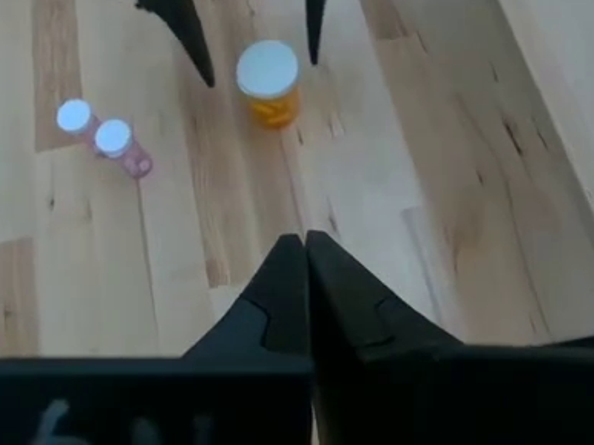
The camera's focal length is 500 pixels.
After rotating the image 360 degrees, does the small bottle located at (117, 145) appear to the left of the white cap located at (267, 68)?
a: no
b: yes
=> b
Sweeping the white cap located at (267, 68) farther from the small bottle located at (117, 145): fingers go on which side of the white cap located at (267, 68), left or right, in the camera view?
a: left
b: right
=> a
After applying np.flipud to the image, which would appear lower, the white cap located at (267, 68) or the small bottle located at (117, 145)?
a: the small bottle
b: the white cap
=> b
